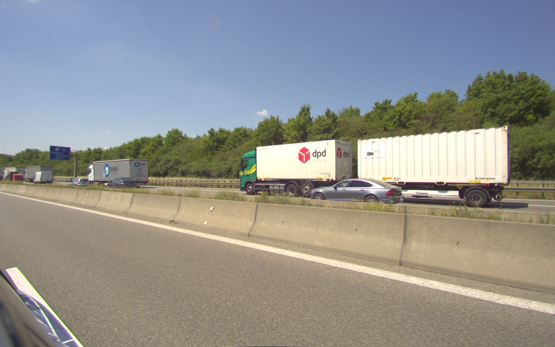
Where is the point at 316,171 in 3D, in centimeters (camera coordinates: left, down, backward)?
(-308, -7, -2039)

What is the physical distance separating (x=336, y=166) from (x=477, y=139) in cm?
790

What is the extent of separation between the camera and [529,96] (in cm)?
3206

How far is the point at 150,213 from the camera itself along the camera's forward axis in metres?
10.2

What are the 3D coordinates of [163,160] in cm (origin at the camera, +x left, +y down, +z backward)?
(2598, -271, -6811)

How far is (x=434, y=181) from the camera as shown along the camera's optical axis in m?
15.5

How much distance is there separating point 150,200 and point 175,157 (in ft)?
206

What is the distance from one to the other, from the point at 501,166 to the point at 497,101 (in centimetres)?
2824

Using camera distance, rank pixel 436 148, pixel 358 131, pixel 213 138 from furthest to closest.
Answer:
1. pixel 213 138
2. pixel 358 131
3. pixel 436 148

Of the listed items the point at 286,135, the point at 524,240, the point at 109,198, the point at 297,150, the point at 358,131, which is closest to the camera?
the point at 524,240

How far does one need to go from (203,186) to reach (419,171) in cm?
3681

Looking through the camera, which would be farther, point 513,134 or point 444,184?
point 444,184

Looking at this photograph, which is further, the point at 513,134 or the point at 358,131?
the point at 358,131

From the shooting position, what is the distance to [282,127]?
2410 inches

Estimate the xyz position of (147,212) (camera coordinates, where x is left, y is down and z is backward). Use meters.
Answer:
(4.54, 1.42, -10.41)

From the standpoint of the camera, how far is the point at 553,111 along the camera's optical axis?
31207 mm

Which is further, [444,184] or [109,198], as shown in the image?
[444,184]

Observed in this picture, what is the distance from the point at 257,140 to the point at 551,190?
4534 cm

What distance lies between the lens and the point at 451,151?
14.9 m

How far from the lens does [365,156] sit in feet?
59.1

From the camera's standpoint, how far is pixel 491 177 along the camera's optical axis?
1387 cm

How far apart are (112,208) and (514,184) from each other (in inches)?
716

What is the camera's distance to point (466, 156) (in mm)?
14513
